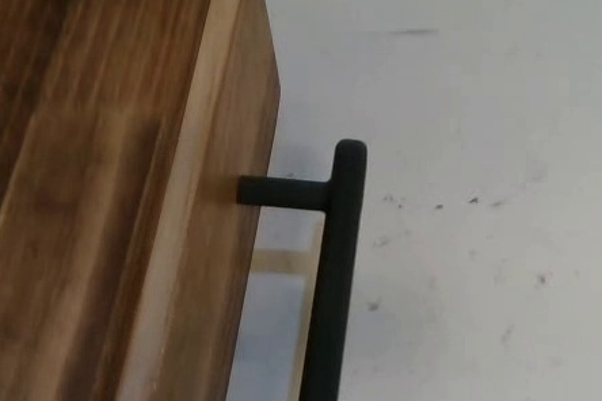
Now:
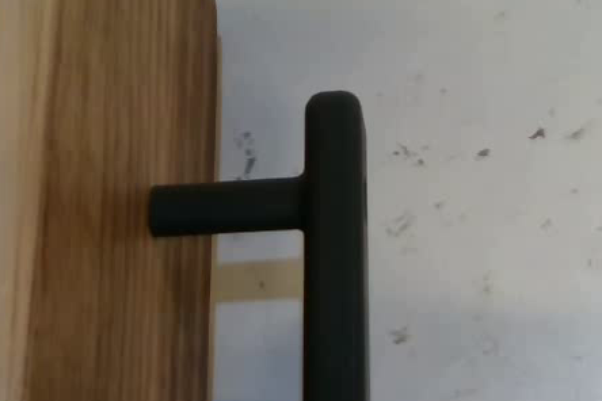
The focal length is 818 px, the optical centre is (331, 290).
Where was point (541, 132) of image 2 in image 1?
[476, 199]
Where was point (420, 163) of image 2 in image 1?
[400, 207]
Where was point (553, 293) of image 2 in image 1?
[472, 293]
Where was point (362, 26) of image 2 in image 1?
[373, 121]
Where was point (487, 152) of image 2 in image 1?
[441, 206]
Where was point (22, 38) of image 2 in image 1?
[213, 73]
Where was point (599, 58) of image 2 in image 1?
[518, 162]
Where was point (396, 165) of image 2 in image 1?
[384, 206]
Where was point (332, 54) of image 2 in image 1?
[352, 135]
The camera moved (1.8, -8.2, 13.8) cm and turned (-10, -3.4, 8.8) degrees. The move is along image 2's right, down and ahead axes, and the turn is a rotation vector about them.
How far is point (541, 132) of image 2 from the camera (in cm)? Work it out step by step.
In image 1: (476, 199)
Lens distortion: small
With the camera's turn undone = (476, 199) rotated by (10, 3.4, -8.8) degrees = (505, 22)
Disparity in y = 22 - 132 = -110 px
Pixels from centre = 22 - 290 = -268 px
Depth = (focal length * move down - pixels from centre * move ahead) / disparity = (818 * (-8.2) - (-268) * 13.8) / (-110) = (-6707.6 - (-3698.4)) / (-110) = -3009.2 / (-110) = 27.4 cm
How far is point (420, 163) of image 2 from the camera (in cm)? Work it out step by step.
In image 1: (400, 207)
Lens distortion: small
With the camera's turn undone = (400, 207) rotated by (10, 3.4, -8.8) degrees = (427, 44)
Disparity in y = 44 - 163 = -119 px
Pixels from centre = 44 - 290 = -246 px
Depth = (focal length * move down - pixels from centre * move ahead) / disparity = (818 * (-8.2) - (-246) * 13.8) / (-119) = (-6707.6 - (-3394.8)) / (-119) = -3312.8 / (-119) = 27.8 cm
